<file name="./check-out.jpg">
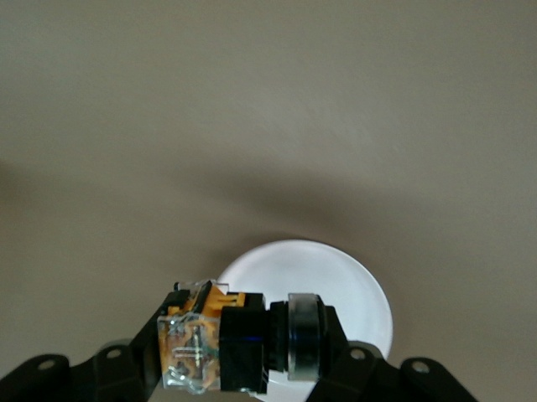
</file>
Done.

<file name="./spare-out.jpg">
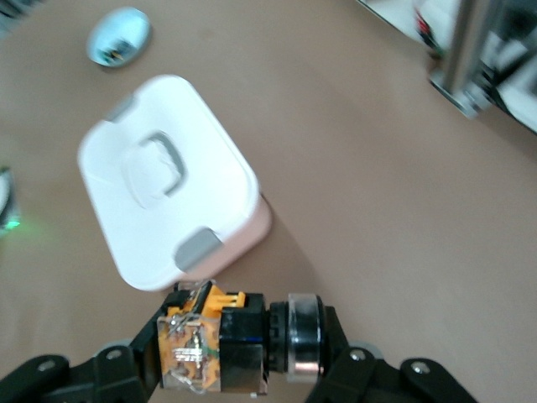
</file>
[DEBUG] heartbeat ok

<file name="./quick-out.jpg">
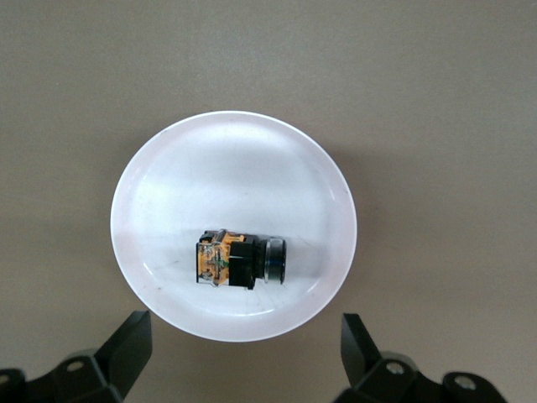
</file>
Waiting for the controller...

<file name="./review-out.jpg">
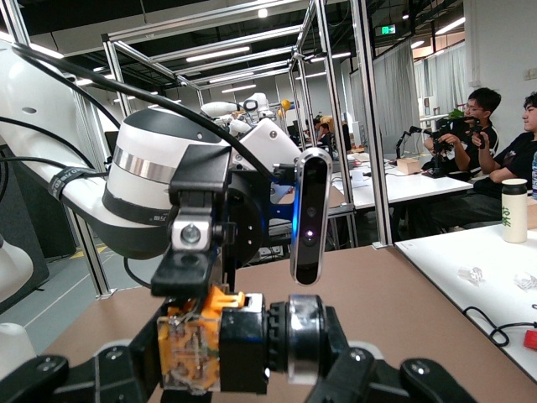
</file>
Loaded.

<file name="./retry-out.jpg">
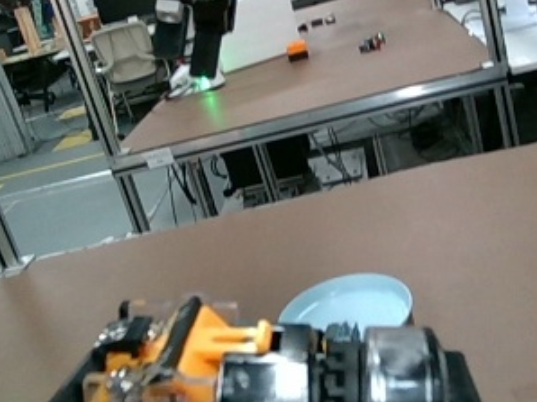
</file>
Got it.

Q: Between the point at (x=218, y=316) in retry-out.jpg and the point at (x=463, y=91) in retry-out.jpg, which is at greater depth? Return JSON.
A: {"value": "point at (x=463, y=91) in retry-out.jpg"}
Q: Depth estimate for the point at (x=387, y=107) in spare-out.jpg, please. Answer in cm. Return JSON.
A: {"value_cm": 57.1}
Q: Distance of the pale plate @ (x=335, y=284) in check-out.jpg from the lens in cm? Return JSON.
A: {"value_cm": 33.5}
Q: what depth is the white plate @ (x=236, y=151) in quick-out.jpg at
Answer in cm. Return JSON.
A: {"value_cm": 24.4}
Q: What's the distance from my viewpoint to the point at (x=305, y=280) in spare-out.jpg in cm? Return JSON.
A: {"value_cm": 51.9}
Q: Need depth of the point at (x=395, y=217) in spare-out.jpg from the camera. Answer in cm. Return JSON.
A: {"value_cm": 50.6}
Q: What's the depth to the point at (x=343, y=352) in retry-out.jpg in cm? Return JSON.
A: {"value_cm": 13.8}
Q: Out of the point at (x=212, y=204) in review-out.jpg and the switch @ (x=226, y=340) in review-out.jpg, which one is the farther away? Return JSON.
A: {"value": "point at (x=212, y=204) in review-out.jpg"}
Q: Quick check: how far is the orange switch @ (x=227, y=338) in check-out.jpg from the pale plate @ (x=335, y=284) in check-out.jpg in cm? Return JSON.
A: {"value_cm": 23.1}
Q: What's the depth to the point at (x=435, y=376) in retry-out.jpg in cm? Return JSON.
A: {"value_cm": 13.3}
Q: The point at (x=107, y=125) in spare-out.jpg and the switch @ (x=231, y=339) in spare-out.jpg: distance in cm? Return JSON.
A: {"value_cm": 55.3}
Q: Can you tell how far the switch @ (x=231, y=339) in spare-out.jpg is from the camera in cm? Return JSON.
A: {"value_cm": 12.2}
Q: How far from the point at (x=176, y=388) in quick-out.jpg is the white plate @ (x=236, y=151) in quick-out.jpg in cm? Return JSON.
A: {"value_cm": 23.0}
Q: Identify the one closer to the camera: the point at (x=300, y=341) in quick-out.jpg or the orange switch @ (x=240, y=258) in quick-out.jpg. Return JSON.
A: {"value": "orange switch @ (x=240, y=258) in quick-out.jpg"}
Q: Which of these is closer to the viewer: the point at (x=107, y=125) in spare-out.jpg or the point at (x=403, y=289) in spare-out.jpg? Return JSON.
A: {"value": "point at (x=403, y=289) in spare-out.jpg"}
